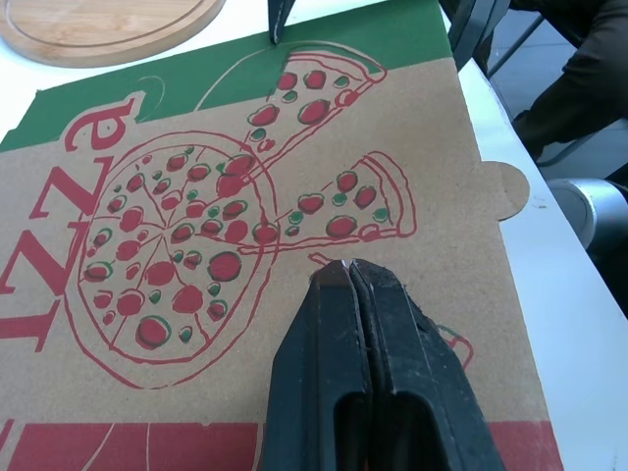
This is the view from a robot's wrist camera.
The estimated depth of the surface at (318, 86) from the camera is 15 centimeters.
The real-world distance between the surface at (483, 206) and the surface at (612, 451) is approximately 14 centimeters.
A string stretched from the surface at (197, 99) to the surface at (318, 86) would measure 6 centimeters.
